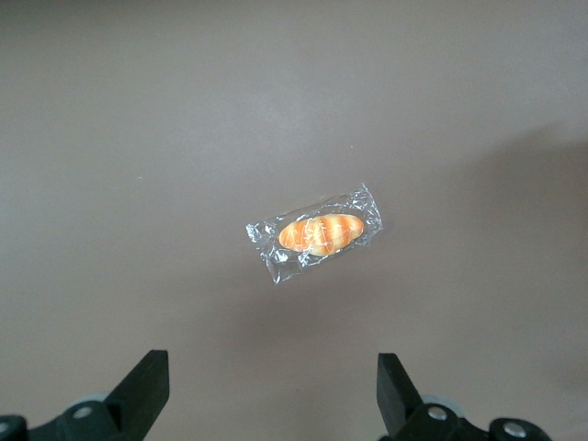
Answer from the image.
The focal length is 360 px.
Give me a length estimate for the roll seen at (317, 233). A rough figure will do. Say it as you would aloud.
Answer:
Thirteen centimetres.
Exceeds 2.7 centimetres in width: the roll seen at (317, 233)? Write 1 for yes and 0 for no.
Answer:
1
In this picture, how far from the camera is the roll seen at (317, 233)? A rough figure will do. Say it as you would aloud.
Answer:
Fifty-five centimetres.
